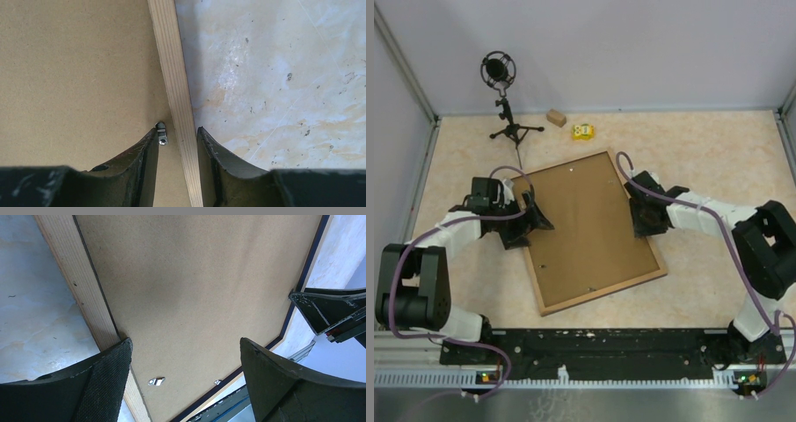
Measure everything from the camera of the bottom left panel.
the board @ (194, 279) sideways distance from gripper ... right 7 millimeters
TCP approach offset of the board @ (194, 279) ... 50 millimeters
